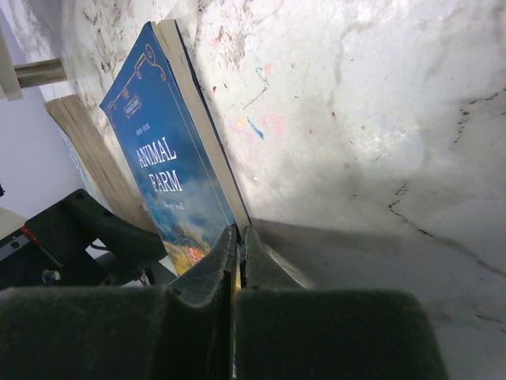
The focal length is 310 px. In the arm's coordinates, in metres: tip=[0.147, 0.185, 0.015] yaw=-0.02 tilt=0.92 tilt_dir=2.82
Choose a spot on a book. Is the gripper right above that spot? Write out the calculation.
Book: pixel (153, 104)
Where the gripper would land: (252, 227)
Offset right in the picture ≈ -0.066 m
Offset up in the picture ≈ 0.047 m
Picture right, in the arm's axes = (cos(yaw), sin(yaw)) = (cos(-0.02), sin(-0.02)) = (1.000, -0.020)
Picture up, in the arm's axes = (-sin(yaw), cos(yaw)) = (0.020, 1.000)
Move = offset right * picture right + offset up * picture up = -0.066 * (1.000, -0.020) + 0.047 * (0.020, 1.000) = (-0.065, 0.048) m
Goal = tip + move = (0.147, 0.185) + (-0.065, 0.048) = (0.082, 0.233) m
Distance to move = sqrt((-0.065)^2 + 0.048^2) = 0.081 m
Lined up (within 0.02 m)? 0.081 >= 0.02, so no
